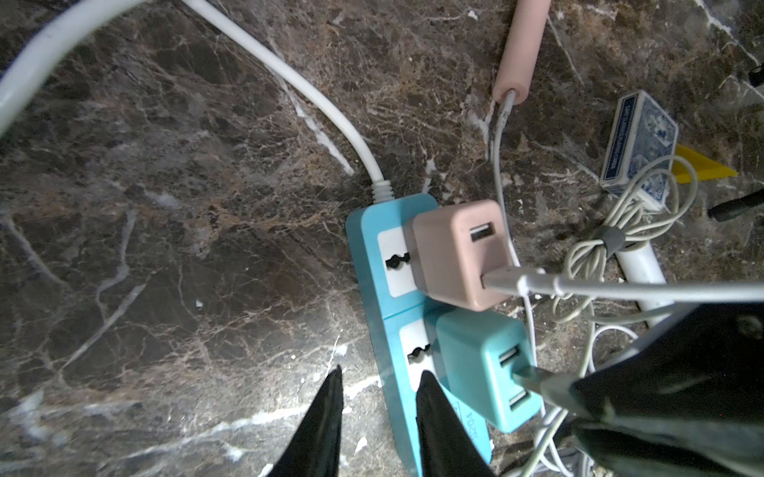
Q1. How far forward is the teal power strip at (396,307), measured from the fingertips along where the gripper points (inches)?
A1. 1.9 inches

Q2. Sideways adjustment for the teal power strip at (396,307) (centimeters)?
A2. 1.1 centimeters right

